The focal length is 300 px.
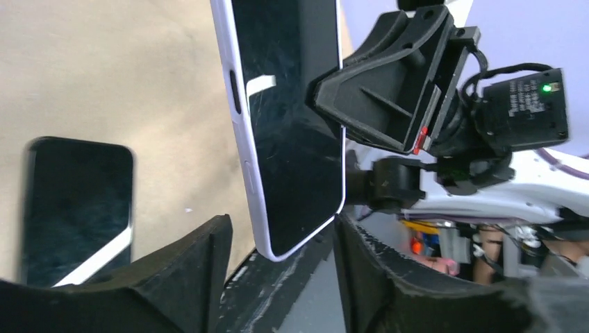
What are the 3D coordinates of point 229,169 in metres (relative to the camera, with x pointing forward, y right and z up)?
(0.350, -0.081, 0.000)

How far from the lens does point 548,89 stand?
222mm

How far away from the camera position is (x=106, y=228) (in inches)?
9.15

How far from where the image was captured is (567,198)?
0.355 m

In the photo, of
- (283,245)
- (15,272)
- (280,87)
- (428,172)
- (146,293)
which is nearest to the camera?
(146,293)

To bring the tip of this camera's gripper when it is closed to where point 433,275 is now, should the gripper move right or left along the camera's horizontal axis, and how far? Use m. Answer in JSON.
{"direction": "right", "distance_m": 0.041}

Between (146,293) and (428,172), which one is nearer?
(146,293)

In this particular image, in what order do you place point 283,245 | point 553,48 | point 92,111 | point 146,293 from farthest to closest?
point 553,48
point 92,111
point 283,245
point 146,293

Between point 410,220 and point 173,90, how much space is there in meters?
0.741

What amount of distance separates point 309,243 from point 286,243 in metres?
0.309

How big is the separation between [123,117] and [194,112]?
73 millimetres

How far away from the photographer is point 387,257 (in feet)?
0.289

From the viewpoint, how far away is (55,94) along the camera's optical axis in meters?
0.216

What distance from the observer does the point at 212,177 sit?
32.9 cm

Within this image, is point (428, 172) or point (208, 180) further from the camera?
point (428, 172)

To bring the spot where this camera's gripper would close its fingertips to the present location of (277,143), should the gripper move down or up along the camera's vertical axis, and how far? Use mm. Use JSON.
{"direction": "up", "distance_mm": 37}

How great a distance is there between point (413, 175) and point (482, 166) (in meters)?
0.158

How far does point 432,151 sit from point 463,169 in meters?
0.051

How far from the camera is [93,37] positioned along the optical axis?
237mm

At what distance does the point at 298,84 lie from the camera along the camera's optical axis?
148mm

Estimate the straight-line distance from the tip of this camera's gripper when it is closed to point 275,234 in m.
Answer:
0.016

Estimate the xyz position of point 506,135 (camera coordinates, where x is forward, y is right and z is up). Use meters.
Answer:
(0.240, 0.169, 0.028)

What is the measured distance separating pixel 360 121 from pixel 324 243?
353 millimetres

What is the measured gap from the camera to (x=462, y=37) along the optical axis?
0.199 meters

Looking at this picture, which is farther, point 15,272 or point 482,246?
point 482,246

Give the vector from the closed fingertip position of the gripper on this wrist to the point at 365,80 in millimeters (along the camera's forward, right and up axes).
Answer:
(32, 48, 79)

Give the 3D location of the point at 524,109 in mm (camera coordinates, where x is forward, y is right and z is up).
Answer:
(229, 175, 46)
